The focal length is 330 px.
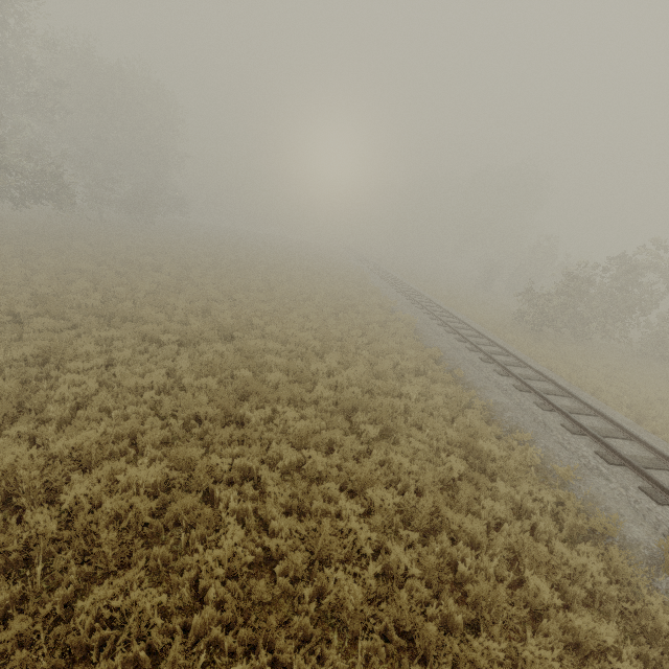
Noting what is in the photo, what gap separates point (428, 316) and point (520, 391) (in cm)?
928

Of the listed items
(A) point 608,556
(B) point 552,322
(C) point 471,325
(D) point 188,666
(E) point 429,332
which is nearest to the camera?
(D) point 188,666

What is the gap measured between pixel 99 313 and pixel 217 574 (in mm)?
11250

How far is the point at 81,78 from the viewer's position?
2959 cm

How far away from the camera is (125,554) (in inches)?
192

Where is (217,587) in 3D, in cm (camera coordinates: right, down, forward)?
(-157, 342, 451)

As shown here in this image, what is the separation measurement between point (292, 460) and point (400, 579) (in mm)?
2904

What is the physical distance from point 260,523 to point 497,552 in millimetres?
3928

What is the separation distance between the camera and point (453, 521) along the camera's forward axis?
6109 mm

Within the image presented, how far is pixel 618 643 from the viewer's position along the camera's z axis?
15.4ft

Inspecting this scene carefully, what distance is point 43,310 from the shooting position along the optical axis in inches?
448

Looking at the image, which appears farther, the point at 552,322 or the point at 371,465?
the point at 552,322

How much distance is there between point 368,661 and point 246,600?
5.76ft

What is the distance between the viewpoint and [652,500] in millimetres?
7258

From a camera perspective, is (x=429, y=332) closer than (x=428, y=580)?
No

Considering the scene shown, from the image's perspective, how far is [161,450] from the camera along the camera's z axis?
6.69 m

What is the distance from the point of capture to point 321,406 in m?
9.18

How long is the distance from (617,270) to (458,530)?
2226 cm

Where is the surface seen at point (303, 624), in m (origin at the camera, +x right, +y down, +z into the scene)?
(-0.39, 3.68, 4.24)

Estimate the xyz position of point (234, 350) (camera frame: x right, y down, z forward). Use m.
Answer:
(-3.55, 0.58, 11.90)

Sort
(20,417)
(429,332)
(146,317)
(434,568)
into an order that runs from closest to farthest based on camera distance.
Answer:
(434,568)
(20,417)
(146,317)
(429,332)

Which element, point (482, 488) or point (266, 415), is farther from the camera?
point (266, 415)
